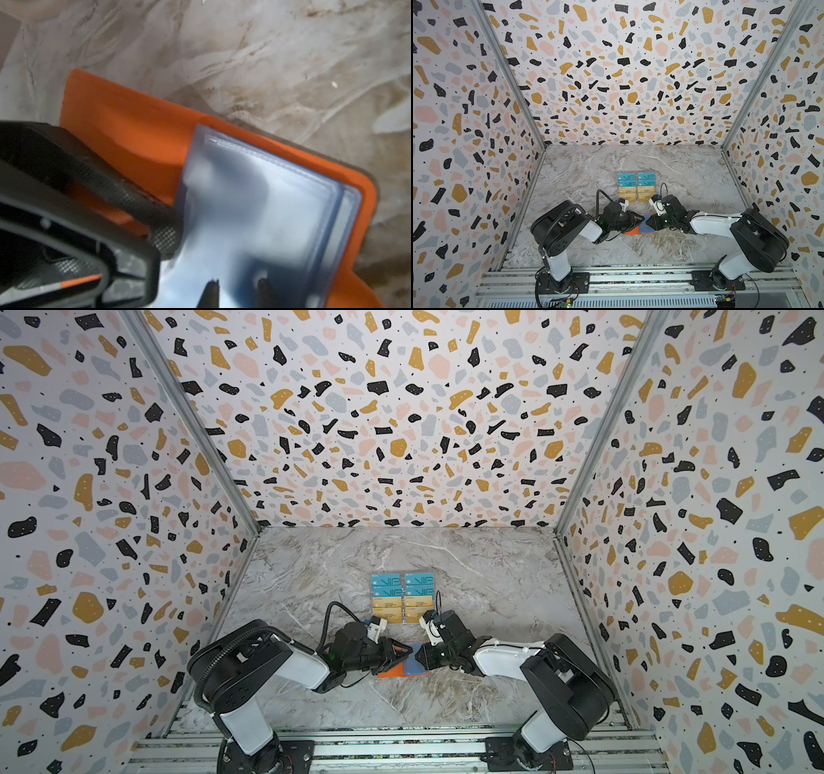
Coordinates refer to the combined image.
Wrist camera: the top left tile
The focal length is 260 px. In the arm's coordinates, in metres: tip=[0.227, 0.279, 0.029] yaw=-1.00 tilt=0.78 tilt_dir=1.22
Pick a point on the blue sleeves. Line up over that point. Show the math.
Blue sleeves: pixel (265, 205)
Going straight down, the gripper lands at: (244, 289)
Offset right in the image ≈ 0.010 m
Offset up in the image ≈ 0.029 m
Image right, in the arm's axes = (cos(yaw), sin(yaw)) = (cos(-1.00), sin(-1.00)) = (0.540, -0.841)
Image up, in the arm's axes = (-sin(yaw), cos(yaw)) = (0.841, 0.540)
Move = offset right × image right + offset up × image up = 0.010 × (0.540, -0.841) + 0.029 × (0.841, 0.540) = (0.030, 0.007) m
New position = tip + move = (0.227, 0.279) + (0.030, 0.007) = (0.257, 0.286) m
Distance to move = √(0.030² + 0.007²) = 0.031 m
Lined up already (within 0.02 m)? 0.031 ≥ 0.02, so no
